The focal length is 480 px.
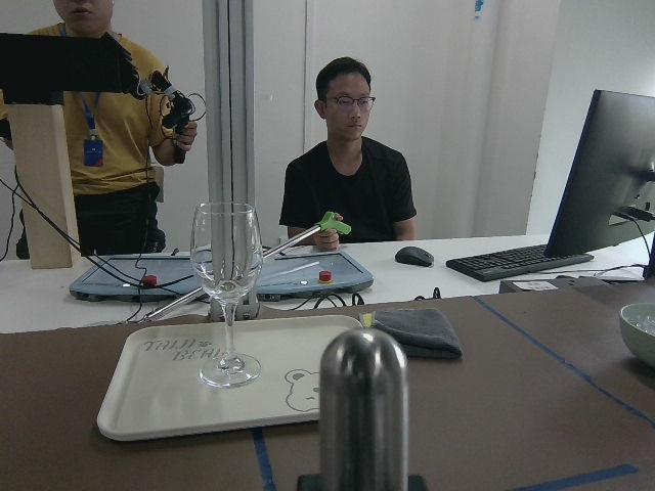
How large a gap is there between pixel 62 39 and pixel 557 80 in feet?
6.488

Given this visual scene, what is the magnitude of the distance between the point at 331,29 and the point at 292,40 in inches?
8.51

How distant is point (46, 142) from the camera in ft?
3.732

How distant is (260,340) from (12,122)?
0.903 m

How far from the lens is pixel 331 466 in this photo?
0.118 meters

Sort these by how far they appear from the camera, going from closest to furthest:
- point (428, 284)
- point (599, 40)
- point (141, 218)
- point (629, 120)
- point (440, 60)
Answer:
point (629, 120)
point (428, 284)
point (141, 218)
point (599, 40)
point (440, 60)

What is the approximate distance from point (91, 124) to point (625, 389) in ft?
5.475

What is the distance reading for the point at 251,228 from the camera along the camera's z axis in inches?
19.57

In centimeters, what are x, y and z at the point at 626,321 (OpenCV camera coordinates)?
(37.5, 9.2, 59.6)

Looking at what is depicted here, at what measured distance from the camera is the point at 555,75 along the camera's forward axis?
213.7cm

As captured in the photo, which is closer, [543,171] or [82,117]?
[82,117]

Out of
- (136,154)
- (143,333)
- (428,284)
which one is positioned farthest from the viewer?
(136,154)

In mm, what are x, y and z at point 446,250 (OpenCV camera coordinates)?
(363, 6, 1456)

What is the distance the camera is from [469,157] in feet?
8.473

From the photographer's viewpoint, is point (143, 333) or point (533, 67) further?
point (533, 67)

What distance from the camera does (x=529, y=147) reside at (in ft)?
7.459

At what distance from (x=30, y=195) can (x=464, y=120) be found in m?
2.146

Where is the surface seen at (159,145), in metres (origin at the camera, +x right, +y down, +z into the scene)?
(-0.597, -0.363, 1.682)

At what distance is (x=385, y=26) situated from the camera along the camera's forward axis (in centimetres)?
255.5

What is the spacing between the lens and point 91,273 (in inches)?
43.00

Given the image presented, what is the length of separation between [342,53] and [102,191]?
1530 mm

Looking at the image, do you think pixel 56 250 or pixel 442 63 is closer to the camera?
pixel 56 250

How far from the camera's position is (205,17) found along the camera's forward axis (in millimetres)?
572
